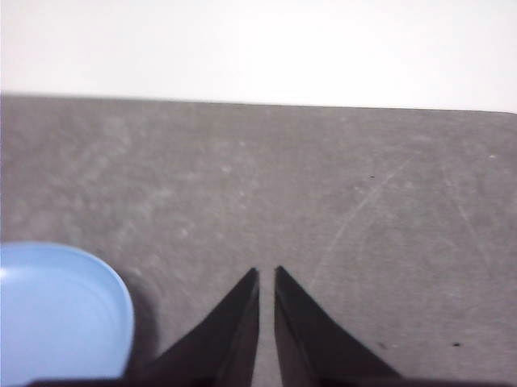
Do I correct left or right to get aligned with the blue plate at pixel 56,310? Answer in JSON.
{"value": "left"}
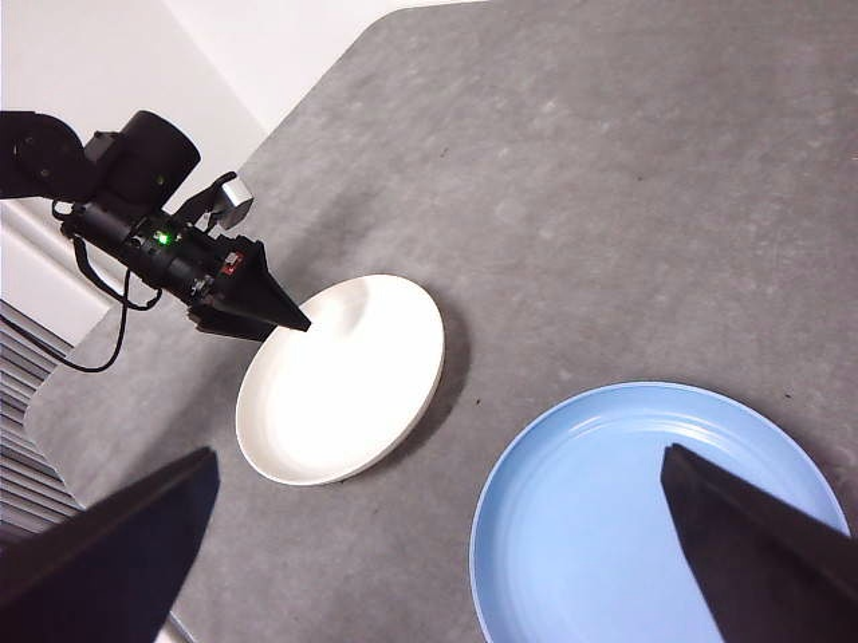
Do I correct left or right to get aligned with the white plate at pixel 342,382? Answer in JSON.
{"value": "left"}
